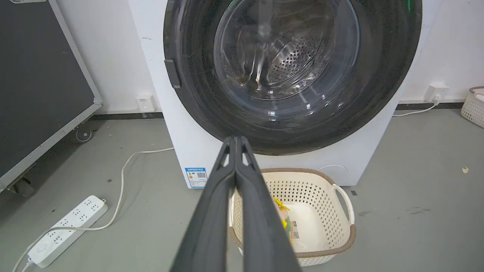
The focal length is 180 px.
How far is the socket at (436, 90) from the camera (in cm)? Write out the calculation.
Actual span ≈ 12.2 cm
Edges: (431, 102), (441, 82)
Apparent span = √((441 - 431)² + (102 - 82)²) = 22 px
Depth = focal length · actual span / apparent span = 180 · 12.2 / 22 = 99.8 cm
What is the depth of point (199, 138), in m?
0.524
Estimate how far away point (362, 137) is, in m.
0.509
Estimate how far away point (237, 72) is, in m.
0.445
